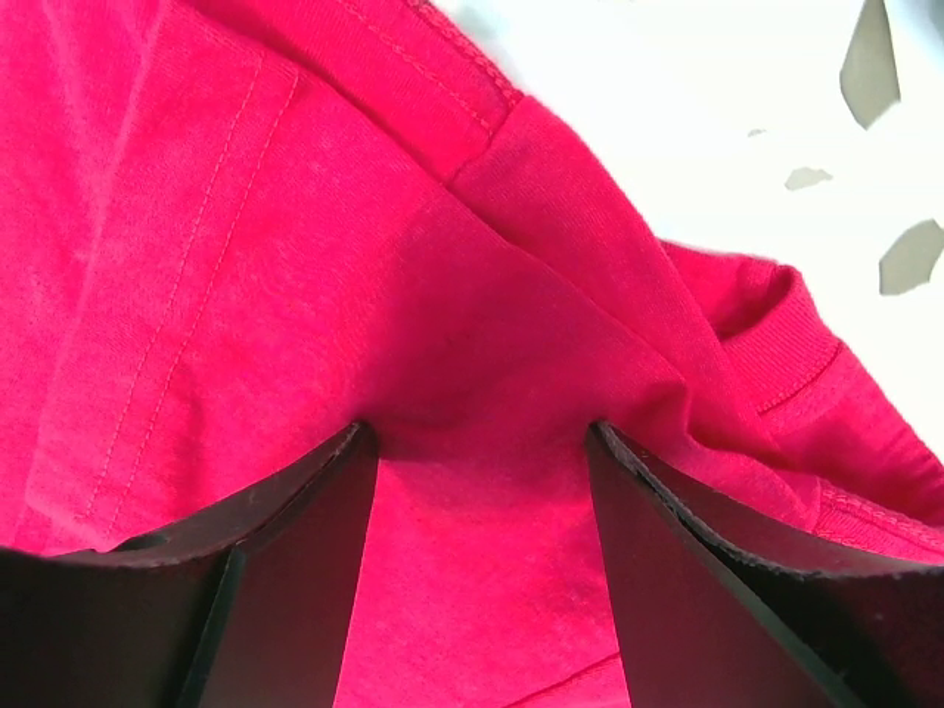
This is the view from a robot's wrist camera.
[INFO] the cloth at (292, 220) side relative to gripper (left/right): left
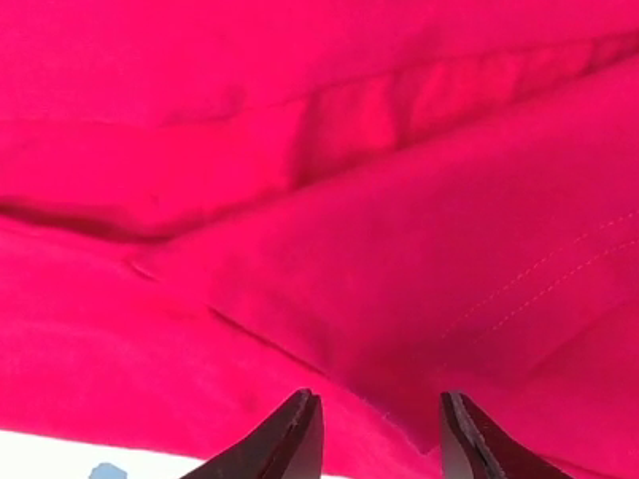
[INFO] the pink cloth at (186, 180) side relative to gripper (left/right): left
